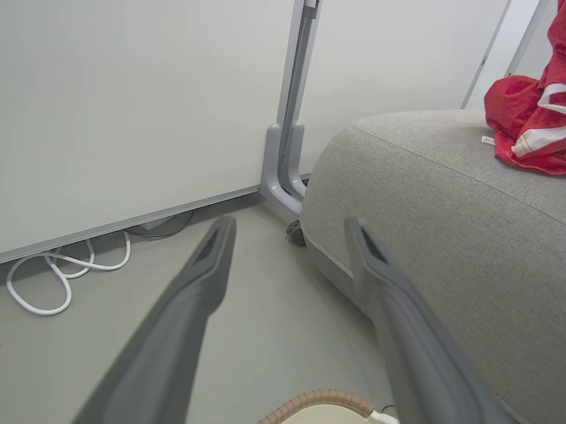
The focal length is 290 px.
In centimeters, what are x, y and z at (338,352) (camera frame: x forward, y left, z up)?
(48.7, -9.3, -23.6)

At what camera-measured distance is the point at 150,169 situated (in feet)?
1.81

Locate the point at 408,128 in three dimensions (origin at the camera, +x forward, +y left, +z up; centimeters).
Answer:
(41.2, -18.4, 12.3)

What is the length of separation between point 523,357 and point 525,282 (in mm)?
86

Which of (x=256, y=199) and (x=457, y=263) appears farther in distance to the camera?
(x=256, y=199)

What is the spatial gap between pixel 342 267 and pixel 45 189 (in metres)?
0.49

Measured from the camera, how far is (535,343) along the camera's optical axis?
0.28m

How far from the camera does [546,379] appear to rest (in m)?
0.28

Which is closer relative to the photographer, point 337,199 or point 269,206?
point 337,199

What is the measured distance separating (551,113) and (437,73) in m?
0.85

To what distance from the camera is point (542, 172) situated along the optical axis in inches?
12.20

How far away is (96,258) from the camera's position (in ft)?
1.92

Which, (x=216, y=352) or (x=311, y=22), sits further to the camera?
(x=311, y=22)

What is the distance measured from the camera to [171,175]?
0.59 m

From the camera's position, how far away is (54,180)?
460mm

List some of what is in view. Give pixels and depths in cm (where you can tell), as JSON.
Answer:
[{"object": "white cable", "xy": [64, 277]}, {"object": "wall panel", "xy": [100, 106], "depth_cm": 44.4}]

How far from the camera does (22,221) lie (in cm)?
46.2

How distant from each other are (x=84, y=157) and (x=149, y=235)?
0.765ft
